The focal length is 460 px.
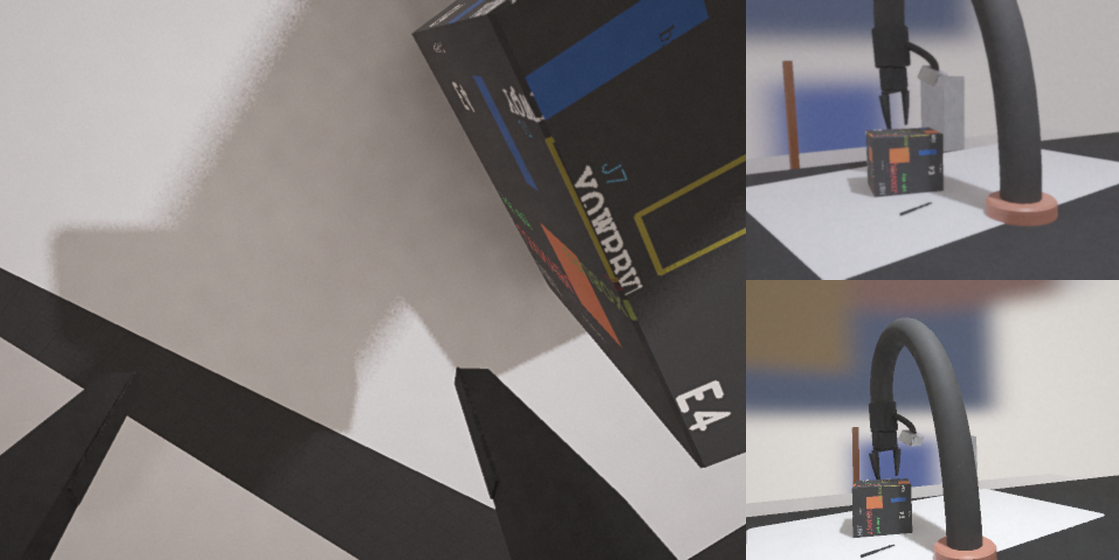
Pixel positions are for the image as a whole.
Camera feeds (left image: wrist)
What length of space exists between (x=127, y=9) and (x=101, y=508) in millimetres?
1667

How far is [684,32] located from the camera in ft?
0.214

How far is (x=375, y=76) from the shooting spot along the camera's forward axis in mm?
147

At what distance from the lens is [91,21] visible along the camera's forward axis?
0.443 feet

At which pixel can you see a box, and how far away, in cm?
[671, 192], 7.5 cm

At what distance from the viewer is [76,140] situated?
0.150 metres

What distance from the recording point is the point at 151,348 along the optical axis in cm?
19.0

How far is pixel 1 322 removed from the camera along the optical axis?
0.595ft

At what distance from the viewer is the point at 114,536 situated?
1.435 m

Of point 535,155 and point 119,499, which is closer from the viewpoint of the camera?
point 535,155

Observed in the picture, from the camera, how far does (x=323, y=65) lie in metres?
0.144

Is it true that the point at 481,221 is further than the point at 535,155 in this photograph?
Yes

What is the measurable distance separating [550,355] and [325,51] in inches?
5.89

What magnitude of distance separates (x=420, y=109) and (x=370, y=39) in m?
0.027

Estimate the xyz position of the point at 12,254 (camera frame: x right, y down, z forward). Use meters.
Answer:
(-0.139, -0.010, 0.168)

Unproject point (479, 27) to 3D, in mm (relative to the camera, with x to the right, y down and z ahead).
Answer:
(16, -39, 71)

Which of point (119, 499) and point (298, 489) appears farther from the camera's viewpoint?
point (119, 499)

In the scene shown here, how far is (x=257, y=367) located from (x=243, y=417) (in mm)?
30
